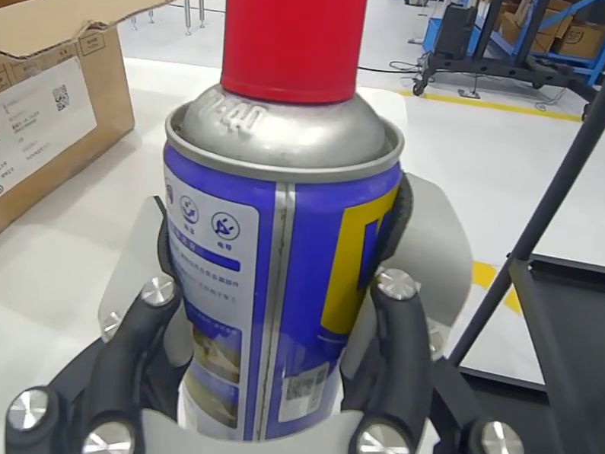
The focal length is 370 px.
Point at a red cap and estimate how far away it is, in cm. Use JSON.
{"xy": [293, 29], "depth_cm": 7.7}
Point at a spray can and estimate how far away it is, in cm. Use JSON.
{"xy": [283, 171], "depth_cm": 7.6}
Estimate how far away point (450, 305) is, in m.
0.09
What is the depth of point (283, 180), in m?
0.08
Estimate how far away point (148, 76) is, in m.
0.59
